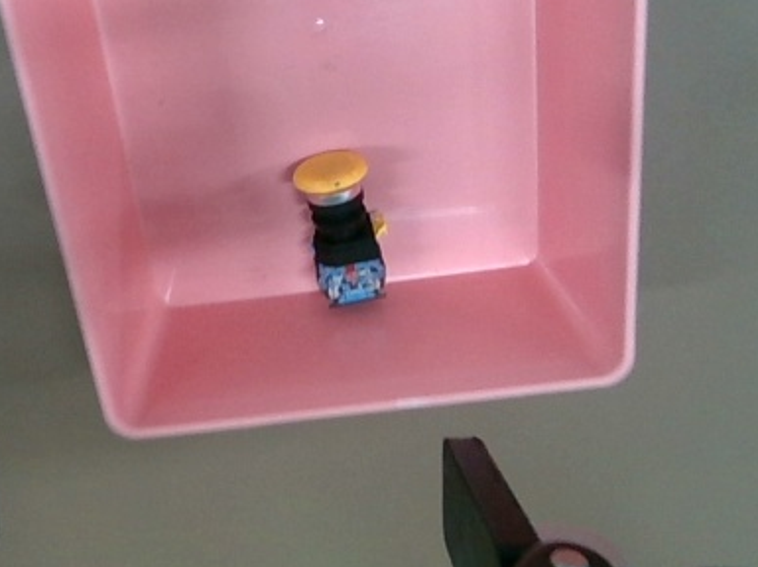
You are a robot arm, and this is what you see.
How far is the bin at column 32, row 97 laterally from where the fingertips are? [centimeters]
8.1 cm left, roughly.
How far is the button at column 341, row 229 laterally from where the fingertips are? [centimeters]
5.0 cm right, roughly.
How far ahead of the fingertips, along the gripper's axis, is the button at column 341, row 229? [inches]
9.3 in in the pointing direction.
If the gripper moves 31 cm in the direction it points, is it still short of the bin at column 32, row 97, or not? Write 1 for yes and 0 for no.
0
